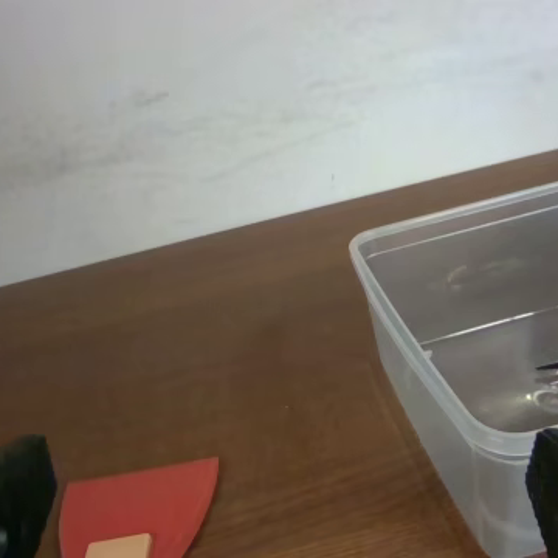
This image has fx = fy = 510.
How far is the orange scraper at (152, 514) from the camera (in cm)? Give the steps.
True size ≈ 8.4 cm
Edge pixels: (59, 531), (208, 505)
Apparent size = √((208 − 59)² + (531 − 505)²) = 151 px
Distance = focal length × true size ÷ apparent size = 510 × 8.4 ÷ 151 = 28.4 cm
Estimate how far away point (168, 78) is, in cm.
53.8
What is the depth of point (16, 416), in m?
0.39
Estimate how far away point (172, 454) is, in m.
0.33
